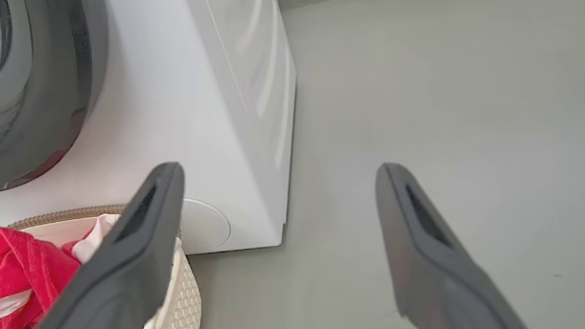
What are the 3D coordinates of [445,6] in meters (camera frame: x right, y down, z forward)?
(0.330, -0.342, 1.041)

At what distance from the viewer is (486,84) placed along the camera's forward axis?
82.0 centimetres

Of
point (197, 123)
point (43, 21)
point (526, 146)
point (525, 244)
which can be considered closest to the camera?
point (43, 21)

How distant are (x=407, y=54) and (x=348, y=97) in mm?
159

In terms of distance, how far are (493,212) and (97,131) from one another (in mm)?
486

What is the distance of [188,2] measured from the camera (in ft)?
1.378

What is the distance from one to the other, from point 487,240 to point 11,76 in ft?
1.827

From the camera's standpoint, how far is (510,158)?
69.5 centimetres

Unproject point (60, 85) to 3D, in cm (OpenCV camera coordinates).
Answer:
(-21.6, -7.2, 43.6)

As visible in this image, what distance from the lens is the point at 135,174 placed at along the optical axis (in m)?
0.568

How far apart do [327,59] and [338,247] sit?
46.7 centimetres

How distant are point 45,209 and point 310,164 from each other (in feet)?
1.263

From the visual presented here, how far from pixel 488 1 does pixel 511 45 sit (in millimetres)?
182

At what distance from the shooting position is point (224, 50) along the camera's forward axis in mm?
505

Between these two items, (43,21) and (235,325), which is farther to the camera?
(235,325)

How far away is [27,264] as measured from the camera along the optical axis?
0.510 metres

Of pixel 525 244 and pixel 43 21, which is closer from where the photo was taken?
pixel 43 21

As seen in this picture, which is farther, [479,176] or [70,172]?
[479,176]

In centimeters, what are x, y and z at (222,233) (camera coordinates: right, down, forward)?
(-9.1, 8.6, 63.7)

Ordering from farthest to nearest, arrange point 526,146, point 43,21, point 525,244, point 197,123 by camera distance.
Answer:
point 526,146
point 525,244
point 197,123
point 43,21

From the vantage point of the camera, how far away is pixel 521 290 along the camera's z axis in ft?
1.840

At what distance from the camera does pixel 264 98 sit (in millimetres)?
654

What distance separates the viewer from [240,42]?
570 mm
